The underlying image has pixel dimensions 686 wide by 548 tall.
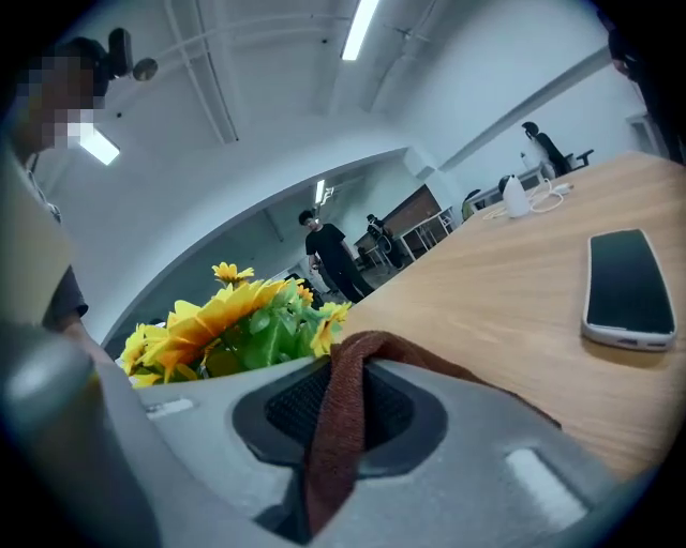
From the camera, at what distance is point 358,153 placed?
2220 millimetres

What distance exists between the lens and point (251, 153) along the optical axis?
6.043 feet

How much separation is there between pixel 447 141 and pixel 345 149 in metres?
1.745

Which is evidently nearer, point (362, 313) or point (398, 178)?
point (362, 313)

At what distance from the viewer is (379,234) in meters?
3.411

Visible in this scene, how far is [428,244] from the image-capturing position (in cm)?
364.1

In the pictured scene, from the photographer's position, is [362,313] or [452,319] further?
[362,313]

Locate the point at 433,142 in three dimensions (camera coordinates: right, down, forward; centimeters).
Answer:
(155.5, -237.9, 219.1)

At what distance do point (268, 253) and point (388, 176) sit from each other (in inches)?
190.05

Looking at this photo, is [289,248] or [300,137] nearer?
[300,137]

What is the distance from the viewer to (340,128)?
2.164m

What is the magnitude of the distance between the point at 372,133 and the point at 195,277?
21.796 feet

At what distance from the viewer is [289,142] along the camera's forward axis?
1.975 m

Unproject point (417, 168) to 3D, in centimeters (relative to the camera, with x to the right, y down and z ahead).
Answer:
(136.4, -206.6, 262.5)

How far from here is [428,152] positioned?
2.403 meters

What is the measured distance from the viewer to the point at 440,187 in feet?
8.710

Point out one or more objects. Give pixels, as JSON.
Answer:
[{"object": "brown woven cloth", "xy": [336, 434]}]

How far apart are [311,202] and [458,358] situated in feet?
18.244
